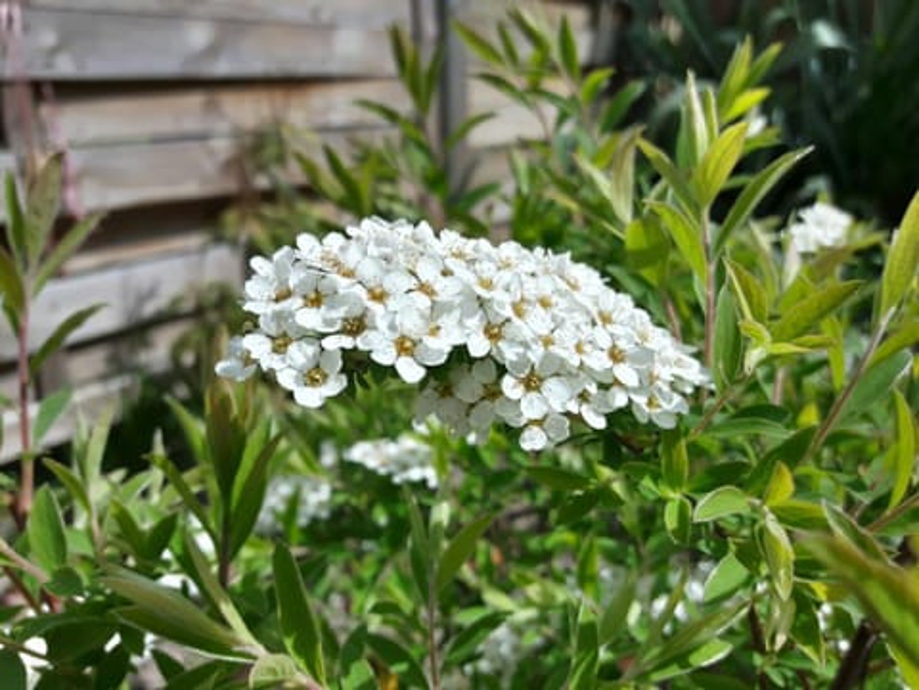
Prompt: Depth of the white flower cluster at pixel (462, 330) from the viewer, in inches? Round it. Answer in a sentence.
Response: Seen from the camera, the white flower cluster at pixel (462, 330) lies at a depth of 11 in.

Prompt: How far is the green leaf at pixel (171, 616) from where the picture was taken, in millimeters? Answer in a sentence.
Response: The camera sees the green leaf at pixel (171, 616) at a depth of 284 mm.

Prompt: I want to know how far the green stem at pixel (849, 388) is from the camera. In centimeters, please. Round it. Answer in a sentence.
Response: Relative to the camera, the green stem at pixel (849, 388) sits at a depth of 31 cm.

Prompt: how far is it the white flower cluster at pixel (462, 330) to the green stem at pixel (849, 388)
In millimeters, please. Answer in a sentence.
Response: Between the white flower cluster at pixel (462, 330) and the green stem at pixel (849, 388), the distance is 80 mm.

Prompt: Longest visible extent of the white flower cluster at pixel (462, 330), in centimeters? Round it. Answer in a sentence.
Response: The length of the white flower cluster at pixel (462, 330) is about 8 cm.

